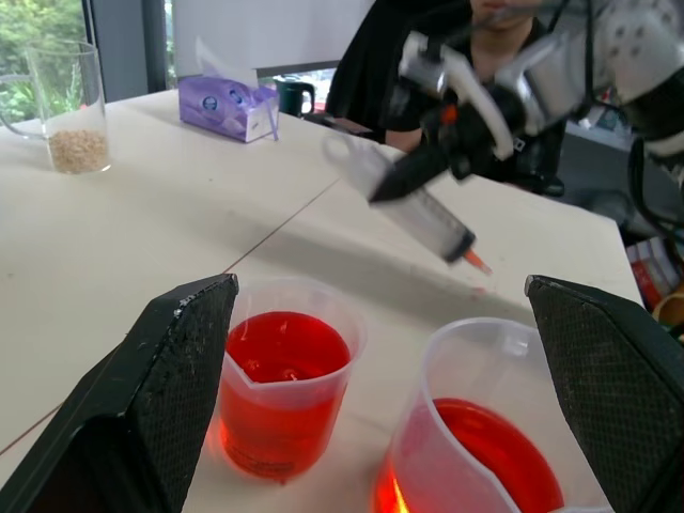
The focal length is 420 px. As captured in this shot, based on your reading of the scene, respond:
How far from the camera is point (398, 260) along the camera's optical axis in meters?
0.425

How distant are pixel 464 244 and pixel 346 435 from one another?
19.2cm

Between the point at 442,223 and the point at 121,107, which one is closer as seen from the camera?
the point at 442,223

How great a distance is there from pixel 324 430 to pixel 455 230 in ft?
0.682

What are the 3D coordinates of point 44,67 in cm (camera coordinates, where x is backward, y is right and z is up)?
(-39.3, -27.6, 18.1)

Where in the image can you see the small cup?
(284,375)

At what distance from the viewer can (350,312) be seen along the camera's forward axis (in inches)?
9.37

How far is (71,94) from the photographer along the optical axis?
1.356ft

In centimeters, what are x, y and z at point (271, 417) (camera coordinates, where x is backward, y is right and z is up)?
(-19.7, -3.1, -7.4)

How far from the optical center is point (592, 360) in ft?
0.245

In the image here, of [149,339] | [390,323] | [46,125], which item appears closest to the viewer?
[149,339]

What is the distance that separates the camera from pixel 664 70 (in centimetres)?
26.8

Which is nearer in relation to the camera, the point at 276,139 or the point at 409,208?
the point at 409,208

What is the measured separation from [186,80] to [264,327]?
0.496m

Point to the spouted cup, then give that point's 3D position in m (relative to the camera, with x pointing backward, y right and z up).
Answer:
(486,438), at (-0.222, 0.079, -0.095)

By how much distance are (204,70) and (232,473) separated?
1.817 feet

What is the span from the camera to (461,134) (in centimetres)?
29.4

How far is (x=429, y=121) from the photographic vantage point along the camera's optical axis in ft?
1.010

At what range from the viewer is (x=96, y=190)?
43.3cm
